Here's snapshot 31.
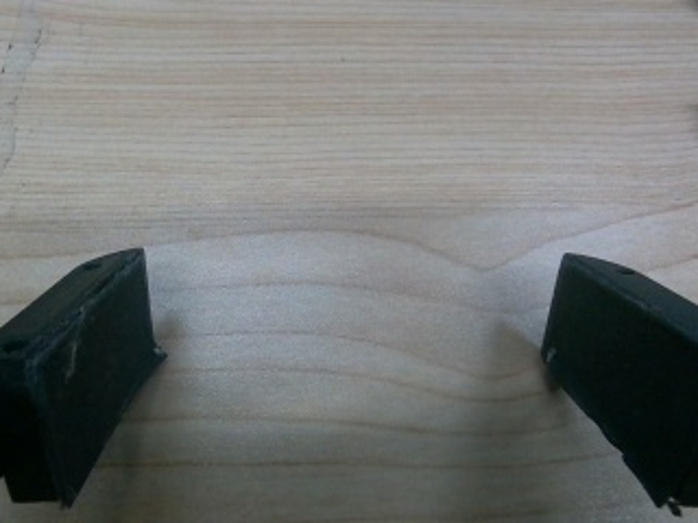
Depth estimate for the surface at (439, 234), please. about 4.6 inches
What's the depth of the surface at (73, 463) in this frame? about 2.5 inches
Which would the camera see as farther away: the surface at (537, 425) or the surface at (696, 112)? the surface at (696, 112)
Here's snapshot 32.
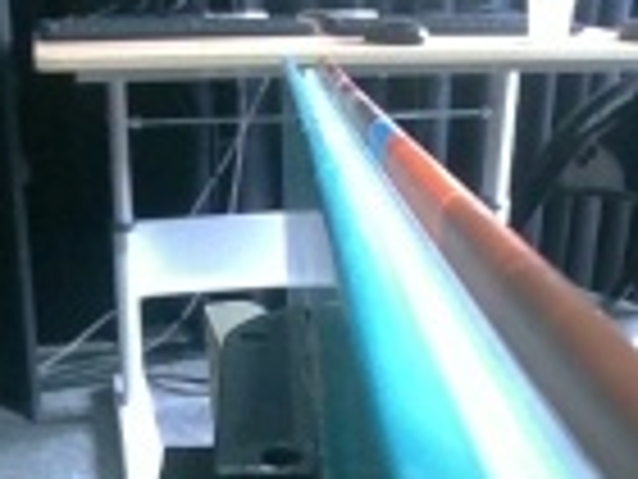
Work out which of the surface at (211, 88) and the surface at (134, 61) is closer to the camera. the surface at (134, 61)
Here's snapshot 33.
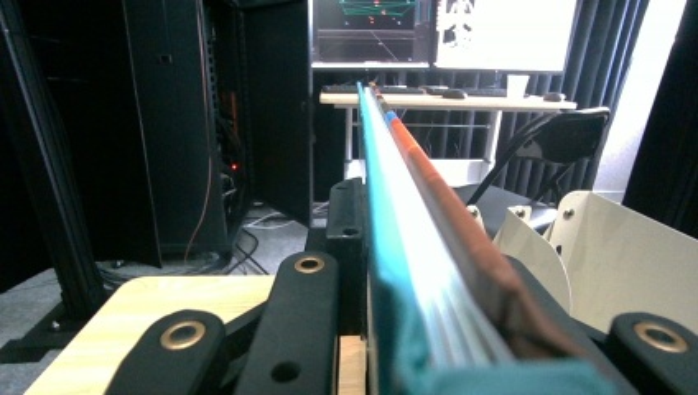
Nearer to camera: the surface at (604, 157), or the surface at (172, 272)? the surface at (172, 272)
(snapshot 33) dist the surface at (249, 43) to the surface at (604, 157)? about 84.3 inches
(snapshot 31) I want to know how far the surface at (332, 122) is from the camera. about 5.1 inches
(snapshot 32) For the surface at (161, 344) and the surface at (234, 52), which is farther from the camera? the surface at (161, 344)
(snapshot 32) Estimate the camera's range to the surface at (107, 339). about 81.7 inches
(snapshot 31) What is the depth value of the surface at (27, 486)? about 2.4 inches
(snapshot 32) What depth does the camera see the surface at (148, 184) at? about 82.8 inches
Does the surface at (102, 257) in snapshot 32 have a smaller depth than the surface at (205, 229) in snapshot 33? no
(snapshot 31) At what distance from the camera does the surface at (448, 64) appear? about 5.6 inches
